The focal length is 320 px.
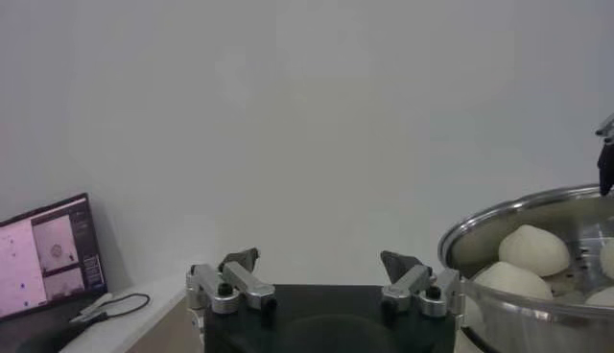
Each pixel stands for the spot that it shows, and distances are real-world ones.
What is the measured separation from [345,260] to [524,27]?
1.869ft

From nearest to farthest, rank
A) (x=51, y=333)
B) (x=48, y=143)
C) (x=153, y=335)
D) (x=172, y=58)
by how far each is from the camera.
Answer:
1. (x=51, y=333)
2. (x=153, y=335)
3. (x=172, y=58)
4. (x=48, y=143)

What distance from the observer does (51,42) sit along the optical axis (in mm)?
765

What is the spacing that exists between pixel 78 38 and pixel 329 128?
0.647 metres

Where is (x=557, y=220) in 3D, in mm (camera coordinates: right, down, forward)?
(331, 56, 414)

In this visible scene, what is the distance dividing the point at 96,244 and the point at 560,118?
1027 mm

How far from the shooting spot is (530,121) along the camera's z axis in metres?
0.593

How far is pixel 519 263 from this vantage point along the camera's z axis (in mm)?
387

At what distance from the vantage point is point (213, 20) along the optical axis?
2.271 ft

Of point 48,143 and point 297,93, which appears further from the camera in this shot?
point 48,143

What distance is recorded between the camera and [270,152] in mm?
697

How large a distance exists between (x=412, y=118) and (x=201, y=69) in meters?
0.471

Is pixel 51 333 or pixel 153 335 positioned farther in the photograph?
pixel 153 335

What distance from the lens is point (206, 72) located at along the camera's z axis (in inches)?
27.78

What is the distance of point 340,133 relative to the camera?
2.190 ft

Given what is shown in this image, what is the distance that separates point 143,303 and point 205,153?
0.329 meters

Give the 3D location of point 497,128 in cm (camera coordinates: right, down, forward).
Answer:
(36.6, -9.6, 60.7)

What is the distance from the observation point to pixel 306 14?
65.4 centimetres

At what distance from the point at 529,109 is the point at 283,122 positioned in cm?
48.2

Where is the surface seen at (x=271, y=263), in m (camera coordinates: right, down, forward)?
(-0.085, 0.195, 0.720)

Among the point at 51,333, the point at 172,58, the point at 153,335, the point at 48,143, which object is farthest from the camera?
the point at 48,143

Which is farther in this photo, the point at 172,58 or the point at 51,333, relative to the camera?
the point at 172,58

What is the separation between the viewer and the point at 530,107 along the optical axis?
0.591 m
